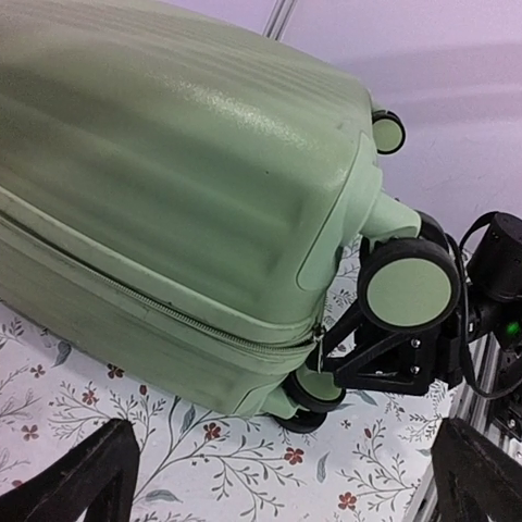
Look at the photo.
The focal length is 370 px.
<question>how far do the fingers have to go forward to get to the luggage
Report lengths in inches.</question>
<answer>4.1</answer>
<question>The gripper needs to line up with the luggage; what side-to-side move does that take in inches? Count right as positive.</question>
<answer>-2.3</answer>
